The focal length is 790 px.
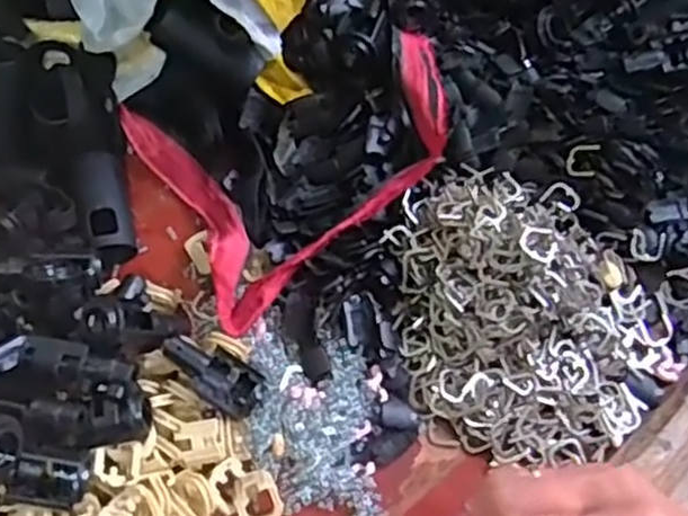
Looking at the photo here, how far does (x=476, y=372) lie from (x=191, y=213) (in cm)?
19.0

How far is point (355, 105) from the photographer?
458 millimetres

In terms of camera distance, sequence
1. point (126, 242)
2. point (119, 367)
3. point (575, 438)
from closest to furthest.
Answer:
point (119, 367) < point (575, 438) < point (126, 242)

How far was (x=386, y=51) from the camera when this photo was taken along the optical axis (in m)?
0.45

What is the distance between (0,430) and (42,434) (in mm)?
29

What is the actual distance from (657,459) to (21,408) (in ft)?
0.97

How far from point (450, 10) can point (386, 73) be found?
0.236 ft

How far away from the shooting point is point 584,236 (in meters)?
0.43

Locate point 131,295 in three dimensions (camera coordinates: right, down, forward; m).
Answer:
(-0.110, 0.020, 0.408)

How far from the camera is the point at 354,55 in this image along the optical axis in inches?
17.86

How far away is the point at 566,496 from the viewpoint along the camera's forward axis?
0.27m

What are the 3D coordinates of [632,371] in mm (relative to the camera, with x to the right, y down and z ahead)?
(152, 60, 414)

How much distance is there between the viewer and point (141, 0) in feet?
1.30

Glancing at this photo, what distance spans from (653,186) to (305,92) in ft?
0.68

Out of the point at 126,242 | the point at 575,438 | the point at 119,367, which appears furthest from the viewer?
the point at 126,242

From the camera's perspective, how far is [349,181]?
45.0 cm

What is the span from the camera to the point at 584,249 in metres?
0.43

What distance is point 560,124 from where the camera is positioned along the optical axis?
0.45 metres

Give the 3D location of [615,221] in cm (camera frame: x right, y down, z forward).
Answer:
(14.9, -2.0, 43.3)

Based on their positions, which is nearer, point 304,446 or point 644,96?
point 304,446

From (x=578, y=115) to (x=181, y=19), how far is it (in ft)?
0.75

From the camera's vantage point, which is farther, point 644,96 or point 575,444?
point 644,96
